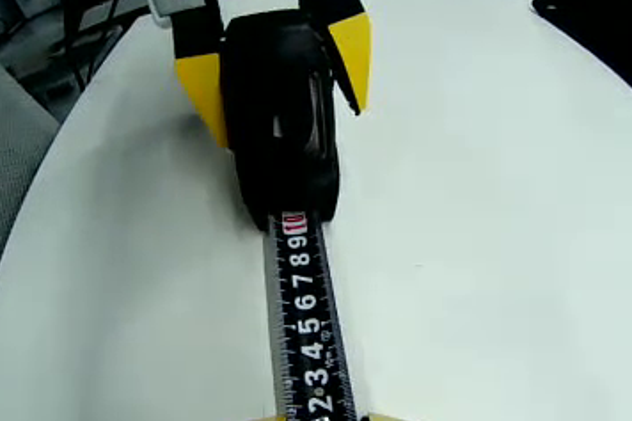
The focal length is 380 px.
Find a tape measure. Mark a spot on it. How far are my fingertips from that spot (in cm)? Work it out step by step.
Where the fingertips would meet: pixel (326, 416), depth ≈ 12.5 cm
Tape measure: pixel (311, 366), depth ≈ 13.0 cm
Ahead = object depth − fingertip depth = 13.0 − 12.5 = 0.5 cm
Right of the fingertips ≈ -0.5 cm
Down from the fingertips ≈ -1.8 cm
Total distance = √(ahead² + right² + down²) = √(0.5² + (-0.5)² + (-1.8)²) = 1.9 cm
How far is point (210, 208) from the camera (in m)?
0.188
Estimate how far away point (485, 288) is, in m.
0.152
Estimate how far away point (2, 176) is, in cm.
21.1
